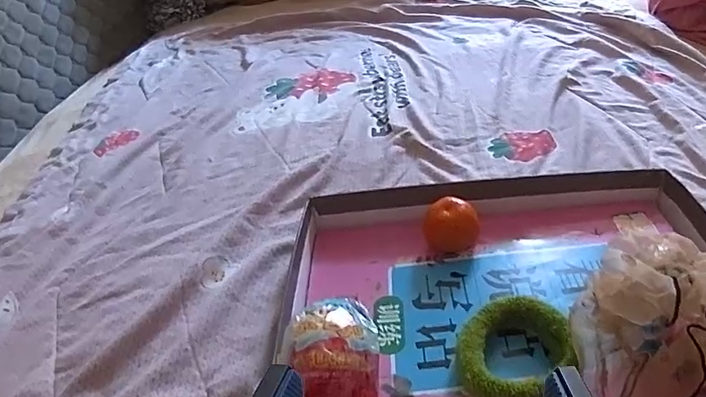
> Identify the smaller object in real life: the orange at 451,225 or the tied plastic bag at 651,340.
The orange.
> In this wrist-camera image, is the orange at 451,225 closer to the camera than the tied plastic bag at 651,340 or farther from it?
Farther.
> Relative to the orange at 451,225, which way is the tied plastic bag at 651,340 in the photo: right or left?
Right.
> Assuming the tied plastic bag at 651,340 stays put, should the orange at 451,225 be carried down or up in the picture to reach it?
Down.
